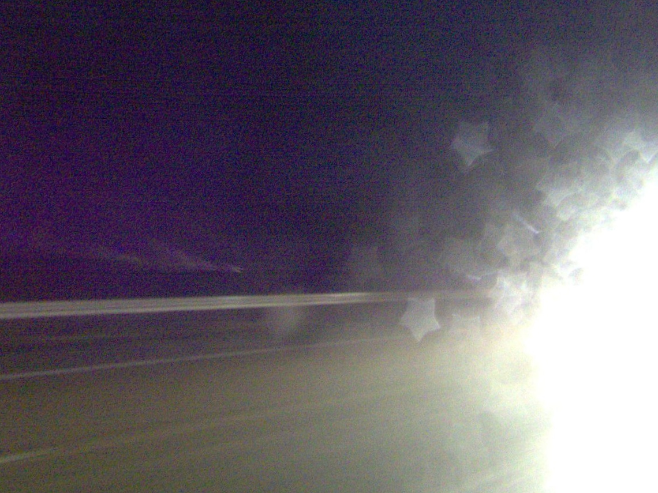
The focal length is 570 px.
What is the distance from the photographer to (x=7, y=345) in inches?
436

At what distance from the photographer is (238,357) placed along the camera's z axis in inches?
373

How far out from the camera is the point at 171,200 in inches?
827

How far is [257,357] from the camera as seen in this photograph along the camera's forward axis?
31.6 ft

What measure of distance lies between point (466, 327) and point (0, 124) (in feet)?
48.3

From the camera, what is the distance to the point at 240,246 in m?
25.7

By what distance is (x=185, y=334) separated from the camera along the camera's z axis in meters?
13.0

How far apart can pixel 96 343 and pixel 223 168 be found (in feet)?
42.8

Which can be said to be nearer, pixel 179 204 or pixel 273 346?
pixel 273 346

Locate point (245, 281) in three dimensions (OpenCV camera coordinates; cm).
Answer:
(-317, 130, 2212)

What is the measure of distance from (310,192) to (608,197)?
27893 mm

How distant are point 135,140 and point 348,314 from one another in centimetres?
1918

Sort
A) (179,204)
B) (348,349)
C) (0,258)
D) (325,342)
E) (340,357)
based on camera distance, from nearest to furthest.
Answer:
(340,357) → (348,349) → (325,342) → (179,204) → (0,258)

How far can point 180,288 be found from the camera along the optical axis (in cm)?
1968

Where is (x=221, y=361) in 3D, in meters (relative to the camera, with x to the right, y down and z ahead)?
(-1.70, 1.76, 9.15)

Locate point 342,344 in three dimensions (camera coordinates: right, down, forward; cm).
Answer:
(27, 183, 1106)

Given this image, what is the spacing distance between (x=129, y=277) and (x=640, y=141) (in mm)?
19529

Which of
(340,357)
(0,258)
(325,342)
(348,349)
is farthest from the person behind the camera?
(0,258)

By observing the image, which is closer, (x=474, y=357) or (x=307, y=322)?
(x=474, y=357)

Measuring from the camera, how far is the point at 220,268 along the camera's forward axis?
22685mm

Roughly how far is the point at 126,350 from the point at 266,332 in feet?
16.8

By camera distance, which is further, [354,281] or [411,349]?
[354,281]

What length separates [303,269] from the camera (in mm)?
29790
